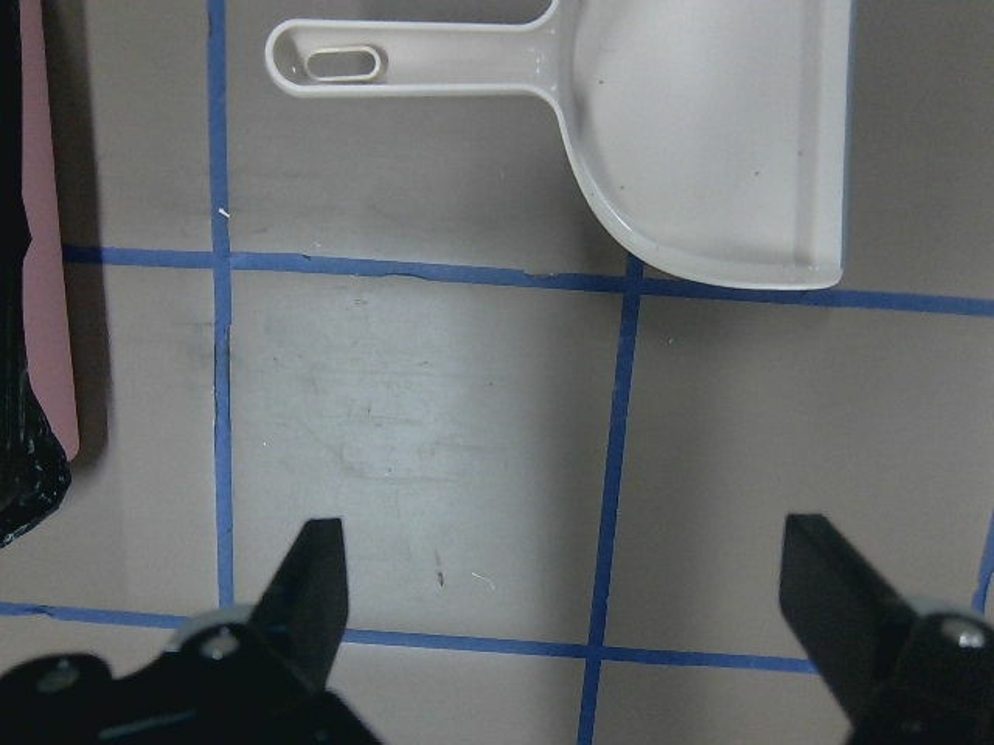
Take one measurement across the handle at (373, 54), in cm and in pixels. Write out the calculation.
Physical span ≈ 14.8 cm
Endpoints: (266, 58), (559, 48)
Span in pixels = √((559 - 266)² + (58 - 48)²) = 293 px
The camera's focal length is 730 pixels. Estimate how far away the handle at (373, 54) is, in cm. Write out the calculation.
Distance from the camera = focal length · physical span / span in pixels = 730 · 14.8 / 293 = 36.9 cm
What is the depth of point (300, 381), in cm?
43.6
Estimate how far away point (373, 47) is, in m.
0.37
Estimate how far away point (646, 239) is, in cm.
40.8
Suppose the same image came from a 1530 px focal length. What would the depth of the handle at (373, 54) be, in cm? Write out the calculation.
Distance from the camera = focal length · physical span / span in pixels = 1530 · 14.8 / 293 = 77.3 cm
